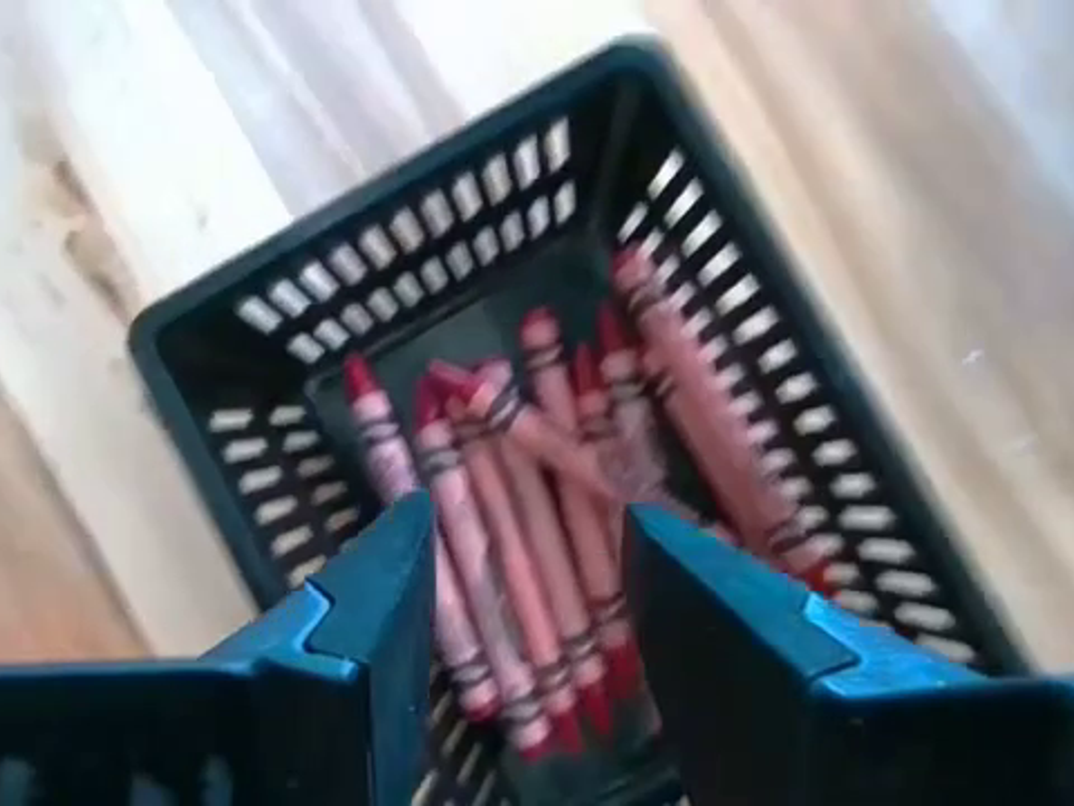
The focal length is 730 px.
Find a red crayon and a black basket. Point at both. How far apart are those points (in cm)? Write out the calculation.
Red crayon: pixel (526, 726), depth ≈ 16.4 cm
Black basket: pixel (477, 236), depth ≈ 16.0 cm
Offset across the image ≈ 11.0 cm
Depth offset = 16.4 − 16.0 = 0.4 cm
Distance = √(offset across the image² + depth offset²) = √(11.0² + 0.4²) = 11.0 cm
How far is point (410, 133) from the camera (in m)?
0.19
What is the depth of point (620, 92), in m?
0.14
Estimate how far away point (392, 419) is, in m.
0.17
